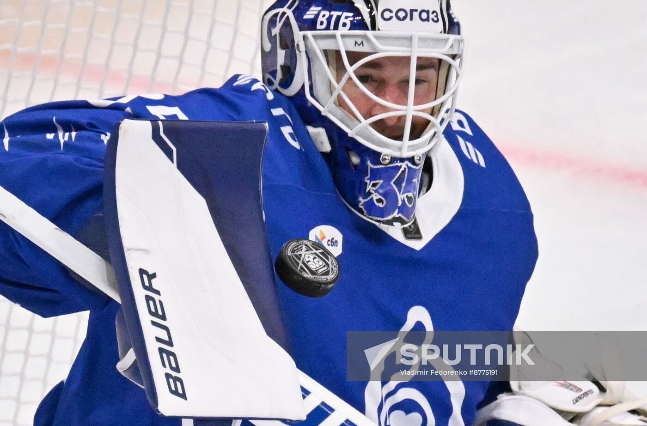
Determine whether the hockey puck at pixel 307,267 is narrower than 0.5 ft. yes
The white cage face mask at pixel 384,85 less wide than 0.4 ft? no
Estimate the distance from the camera to the white cage face mask at pixel 384,85. Round it. about 6 ft
What is the real-world size of the white goalie blocker at pixel 187,291 at its longest? Round it. about 1 ft
